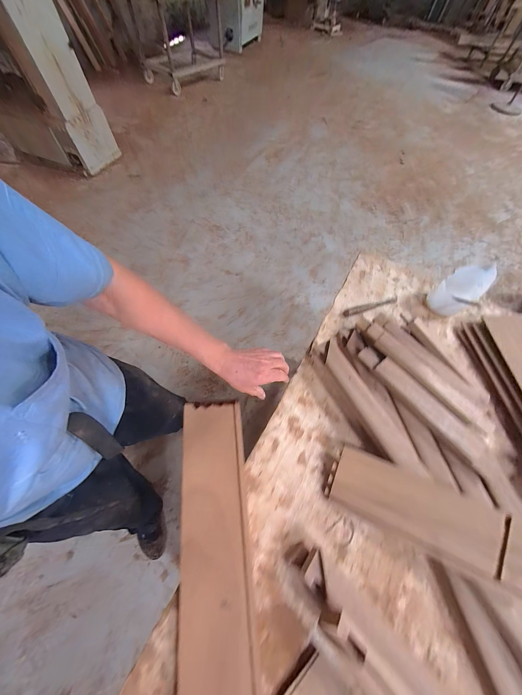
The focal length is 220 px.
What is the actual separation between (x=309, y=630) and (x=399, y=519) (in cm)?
23.4

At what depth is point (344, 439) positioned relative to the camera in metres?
0.489

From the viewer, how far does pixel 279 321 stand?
148.2 cm

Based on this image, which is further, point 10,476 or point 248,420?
point 248,420

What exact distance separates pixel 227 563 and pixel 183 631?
0.108 meters

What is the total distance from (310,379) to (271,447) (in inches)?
7.22

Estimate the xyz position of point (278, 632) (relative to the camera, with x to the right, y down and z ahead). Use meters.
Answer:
(0.028, 0.465, 0.365)

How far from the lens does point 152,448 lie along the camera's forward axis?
3.566 feet

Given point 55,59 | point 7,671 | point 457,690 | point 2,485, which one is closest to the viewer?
point 2,485

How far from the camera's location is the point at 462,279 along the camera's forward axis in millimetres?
605

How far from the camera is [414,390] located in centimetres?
48.6

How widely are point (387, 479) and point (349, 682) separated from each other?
294mm

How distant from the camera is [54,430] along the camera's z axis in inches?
10.53

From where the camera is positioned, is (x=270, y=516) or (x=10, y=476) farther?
(x=270, y=516)

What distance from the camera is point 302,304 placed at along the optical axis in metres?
1.545

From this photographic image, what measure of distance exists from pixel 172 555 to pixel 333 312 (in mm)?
1175

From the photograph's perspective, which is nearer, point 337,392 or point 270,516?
point 270,516

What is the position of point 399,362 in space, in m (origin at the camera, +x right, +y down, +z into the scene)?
(0.315, 0.034, 0.509)

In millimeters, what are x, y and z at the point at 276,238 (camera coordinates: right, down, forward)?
(120, -846, 1746)

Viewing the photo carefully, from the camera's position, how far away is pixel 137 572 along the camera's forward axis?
3.030 feet

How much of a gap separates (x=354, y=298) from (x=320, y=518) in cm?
55.7

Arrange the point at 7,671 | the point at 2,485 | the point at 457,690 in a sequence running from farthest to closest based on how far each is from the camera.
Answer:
the point at 7,671
the point at 457,690
the point at 2,485

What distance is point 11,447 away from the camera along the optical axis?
22.2 cm
